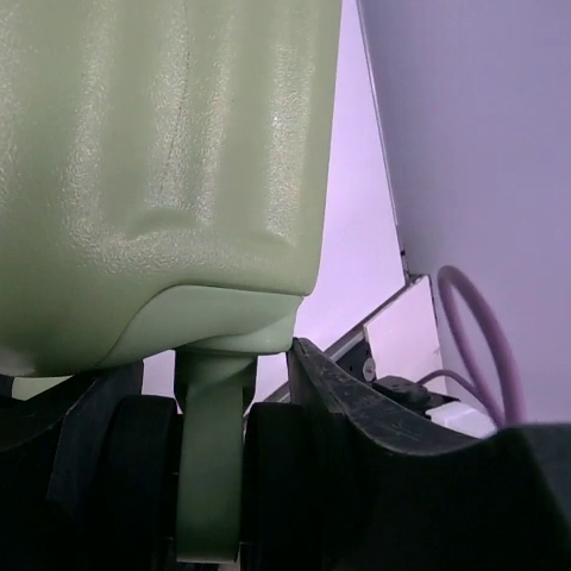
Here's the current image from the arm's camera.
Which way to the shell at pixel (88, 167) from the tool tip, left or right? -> I'm going with left.
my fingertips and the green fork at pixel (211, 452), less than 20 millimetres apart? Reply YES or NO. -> NO
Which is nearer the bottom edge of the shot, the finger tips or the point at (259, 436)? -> The point at (259, 436) is closer to the bottom edge than the finger tips.
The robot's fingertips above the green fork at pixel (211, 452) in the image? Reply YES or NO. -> YES.
